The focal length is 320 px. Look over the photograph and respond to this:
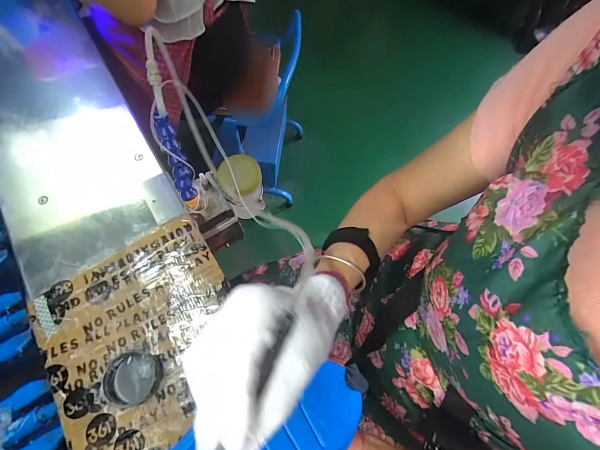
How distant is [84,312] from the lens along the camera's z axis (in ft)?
1.389

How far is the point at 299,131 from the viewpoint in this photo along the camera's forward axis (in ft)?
4.670

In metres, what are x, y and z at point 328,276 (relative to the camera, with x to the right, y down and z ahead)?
(0.026, 0.049, 0.296)

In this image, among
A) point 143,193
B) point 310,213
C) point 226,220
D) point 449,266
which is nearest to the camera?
point 449,266

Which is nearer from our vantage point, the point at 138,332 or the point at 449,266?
the point at 449,266

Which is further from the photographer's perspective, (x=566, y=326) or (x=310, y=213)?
(x=310, y=213)

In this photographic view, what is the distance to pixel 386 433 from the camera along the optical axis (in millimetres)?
428

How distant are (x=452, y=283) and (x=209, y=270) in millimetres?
320

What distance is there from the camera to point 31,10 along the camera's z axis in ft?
3.495

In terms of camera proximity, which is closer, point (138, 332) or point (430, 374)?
point (430, 374)

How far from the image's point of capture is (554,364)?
173 mm

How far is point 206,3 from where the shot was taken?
2.211 feet

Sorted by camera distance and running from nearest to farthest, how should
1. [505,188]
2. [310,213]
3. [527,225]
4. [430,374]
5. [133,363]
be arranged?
[527,225] < [505,188] < [430,374] < [133,363] < [310,213]

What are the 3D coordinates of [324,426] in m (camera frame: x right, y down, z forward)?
(0.022, 0.179, 0.281)

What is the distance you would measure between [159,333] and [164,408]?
8.9 cm

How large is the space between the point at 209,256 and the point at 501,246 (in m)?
0.365

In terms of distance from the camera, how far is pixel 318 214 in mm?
1371

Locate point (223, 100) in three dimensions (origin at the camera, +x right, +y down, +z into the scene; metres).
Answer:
(-0.290, -0.467, 1.184)

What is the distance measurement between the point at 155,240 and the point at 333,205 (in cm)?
97.6

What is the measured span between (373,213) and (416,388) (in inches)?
8.46

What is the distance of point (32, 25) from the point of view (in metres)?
1.117

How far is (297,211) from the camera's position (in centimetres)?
133.6

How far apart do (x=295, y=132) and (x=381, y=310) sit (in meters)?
1.138
